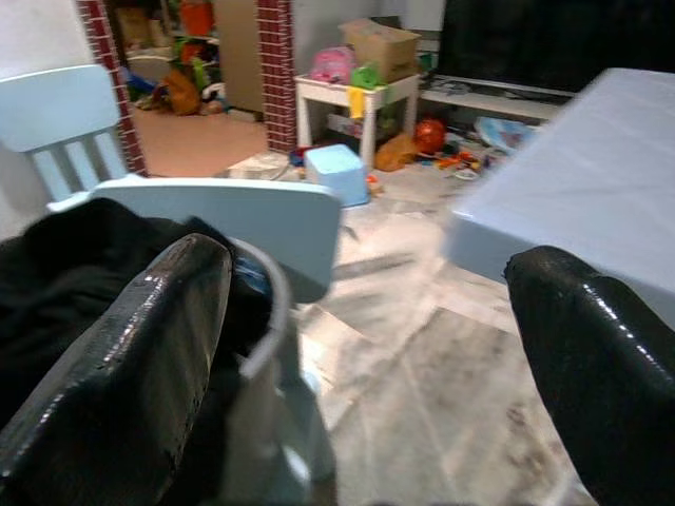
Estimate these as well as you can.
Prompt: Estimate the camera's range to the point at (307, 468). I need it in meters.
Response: 0.64 m.

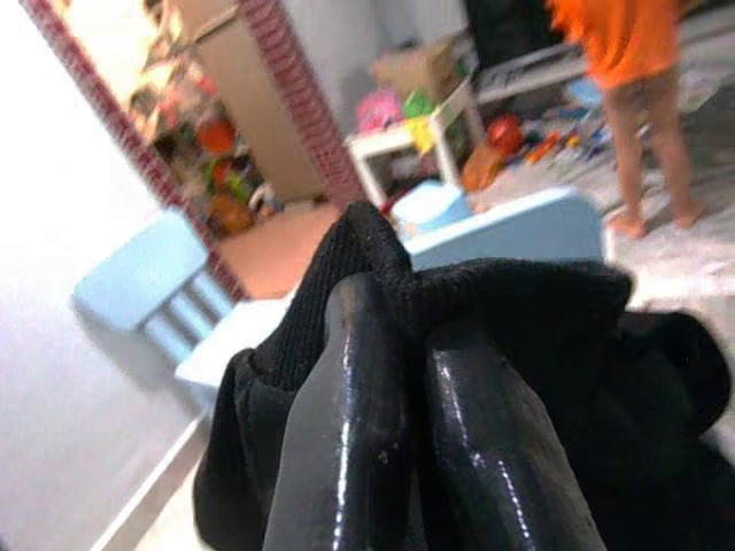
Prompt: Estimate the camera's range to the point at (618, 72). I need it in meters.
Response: 1.13 m.

